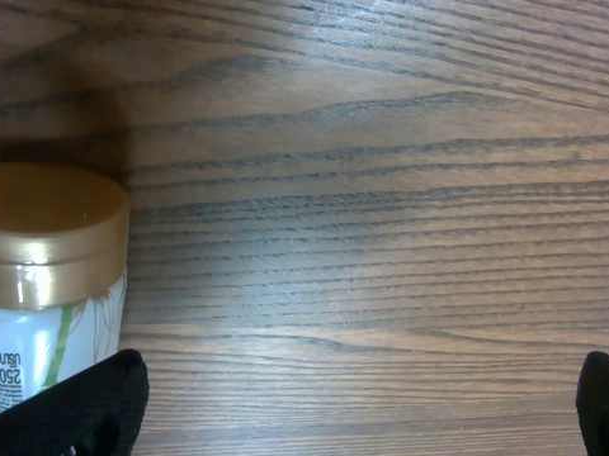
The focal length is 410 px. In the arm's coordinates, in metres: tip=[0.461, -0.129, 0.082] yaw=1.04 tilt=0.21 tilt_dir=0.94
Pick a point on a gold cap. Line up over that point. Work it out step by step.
Gold cap: at (37, 213)
Spot straight below the gripper: (310, 214)
Offset right in the picture ≈ -0.081 m
Offset up in the picture ≈ 0.025 m
Picture right, in the arm's axes = (cos(yaw), sin(yaw)) = (cos(1.04), sin(1.04)) = (0.506, 0.862)
Picture up, in the arm's axes = (-sin(yaw), cos(yaw)) = (-0.862, 0.506)
Move = offset right × picture right + offset up × picture up = -0.081 × (0.506, 0.862) + 0.025 × (-0.862, 0.506) = (-0.063, -0.057) m
Target = tip + move = (0.461, -0.129) + (-0.063, -0.057) = (0.398, -0.186) m
Distance to move = √((-0.063)² + (-0.057)²) = 0.085 m
Lined up before moving (within 0.02 m)? 0.085 ≥ 0.02, so no
